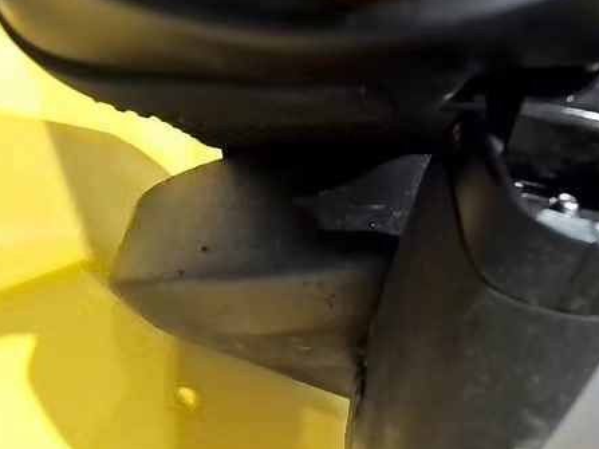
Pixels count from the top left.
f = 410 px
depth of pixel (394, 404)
About 69 mm

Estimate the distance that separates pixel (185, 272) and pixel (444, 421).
About 58 mm

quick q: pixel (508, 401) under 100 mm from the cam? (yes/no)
Yes

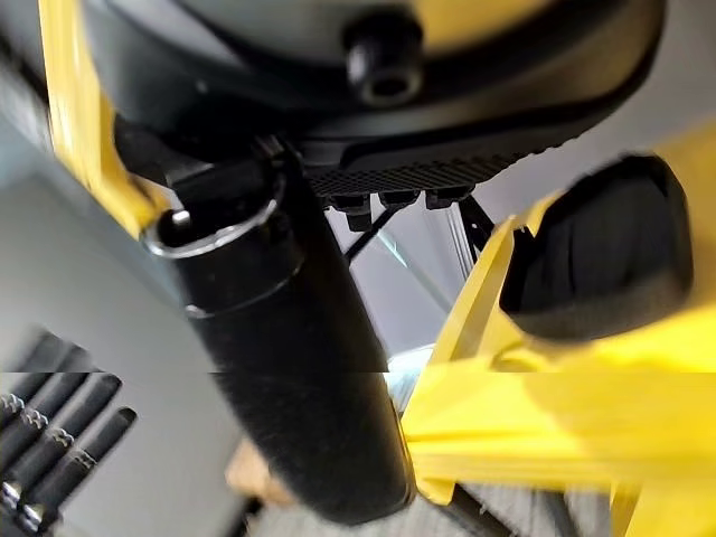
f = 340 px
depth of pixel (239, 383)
About 58 mm

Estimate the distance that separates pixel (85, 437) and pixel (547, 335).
About 352 mm

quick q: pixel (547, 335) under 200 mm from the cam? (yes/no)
No

